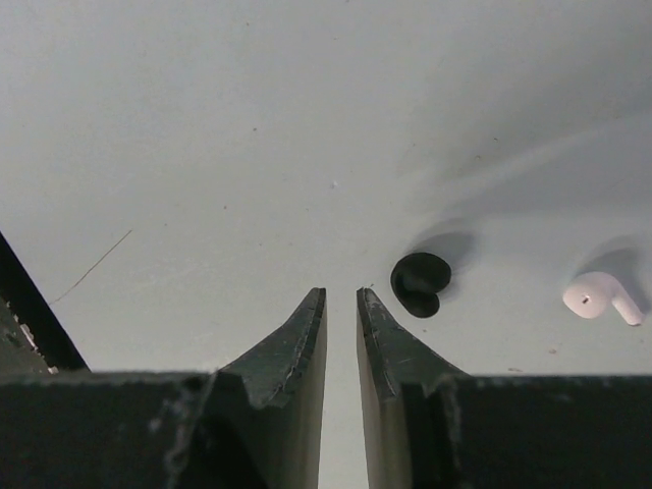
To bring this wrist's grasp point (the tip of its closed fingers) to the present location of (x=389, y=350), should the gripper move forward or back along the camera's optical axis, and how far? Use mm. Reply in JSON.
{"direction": "back", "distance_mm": 60}

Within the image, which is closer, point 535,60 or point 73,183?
point 535,60

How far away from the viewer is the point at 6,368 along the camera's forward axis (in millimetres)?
262

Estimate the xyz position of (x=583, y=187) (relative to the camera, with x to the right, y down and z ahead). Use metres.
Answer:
(0.090, -0.020, 0.148)

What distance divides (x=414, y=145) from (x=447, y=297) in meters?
0.06

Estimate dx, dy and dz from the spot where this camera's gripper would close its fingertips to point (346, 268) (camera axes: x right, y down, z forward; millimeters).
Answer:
(4, -8, 34)

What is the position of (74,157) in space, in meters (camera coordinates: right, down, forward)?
(-0.110, -0.038, 0.195)

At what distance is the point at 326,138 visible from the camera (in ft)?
0.54

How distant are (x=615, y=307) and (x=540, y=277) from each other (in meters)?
0.03

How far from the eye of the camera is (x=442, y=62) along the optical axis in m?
0.14

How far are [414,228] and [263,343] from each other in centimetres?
9.2

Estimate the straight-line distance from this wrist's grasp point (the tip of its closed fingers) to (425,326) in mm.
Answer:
55

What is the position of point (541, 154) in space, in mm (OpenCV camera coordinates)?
(74, -31, 148)

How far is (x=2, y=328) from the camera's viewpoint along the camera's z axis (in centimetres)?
24.9

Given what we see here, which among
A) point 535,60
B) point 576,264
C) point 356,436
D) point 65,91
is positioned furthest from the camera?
point 356,436

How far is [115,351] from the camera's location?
0.781 ft

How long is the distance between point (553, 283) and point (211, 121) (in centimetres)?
14.7

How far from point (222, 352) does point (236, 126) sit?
0.11 m

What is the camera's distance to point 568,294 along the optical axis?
159 millimetres

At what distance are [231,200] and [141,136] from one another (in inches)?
1.78

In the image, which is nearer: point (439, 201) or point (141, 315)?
point (439, 201)

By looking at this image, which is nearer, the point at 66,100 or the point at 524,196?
the point at 524,196

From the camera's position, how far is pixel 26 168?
0.20m

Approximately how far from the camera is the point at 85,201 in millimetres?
203

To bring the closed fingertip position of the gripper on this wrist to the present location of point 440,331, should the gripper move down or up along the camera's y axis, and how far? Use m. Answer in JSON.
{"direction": "down", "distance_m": 0.019}

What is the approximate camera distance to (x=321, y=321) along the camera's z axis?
11.7 cm

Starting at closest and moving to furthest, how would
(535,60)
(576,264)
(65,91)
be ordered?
1. (535,60)
2. (576,264)
3. (65,91)
